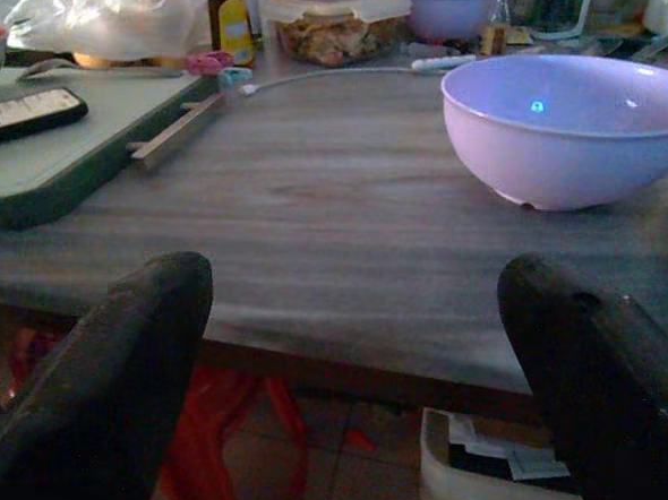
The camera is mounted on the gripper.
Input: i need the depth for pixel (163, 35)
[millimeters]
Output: approximately 461 millimeters
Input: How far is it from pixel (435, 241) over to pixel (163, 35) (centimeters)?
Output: approximately 38.3 centimeters
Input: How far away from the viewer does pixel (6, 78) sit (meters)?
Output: approximately 0.458 meters
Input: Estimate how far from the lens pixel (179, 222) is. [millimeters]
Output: approximately 262 millimeters
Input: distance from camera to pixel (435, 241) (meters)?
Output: approximately 0.238 meters
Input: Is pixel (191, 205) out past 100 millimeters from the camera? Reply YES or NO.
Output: YES
